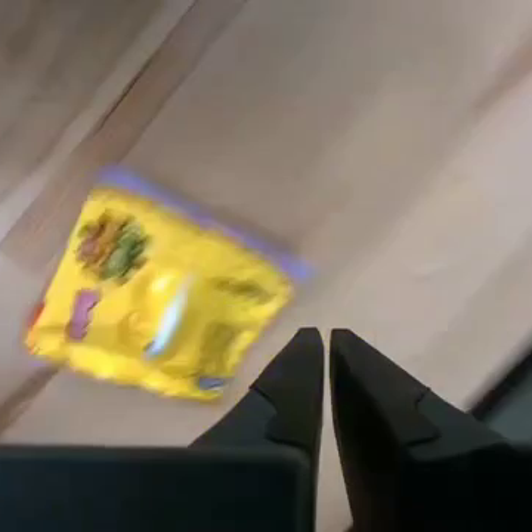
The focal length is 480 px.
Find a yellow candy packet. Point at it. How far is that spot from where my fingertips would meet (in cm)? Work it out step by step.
Where the fingertips would meet: at (329, 354), depth ≈ 11.0 cm
Yellow candy packet: at (169, 290), depth ≈ 16.5 cm
Forward = object depth − fingertip depth = 16.5 − 11.0 = 5.5 cm
Right of the fingertips ≈ -5.0 cm
Down from the fingertips ≈ -1.2 cm
Distance = √(forward² + right² + down²) = √(5.5² + (-5.0)² + (-1.2)²) = 7.5 cm
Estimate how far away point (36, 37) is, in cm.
13.8
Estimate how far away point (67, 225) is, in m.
0.161
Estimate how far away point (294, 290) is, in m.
0.196
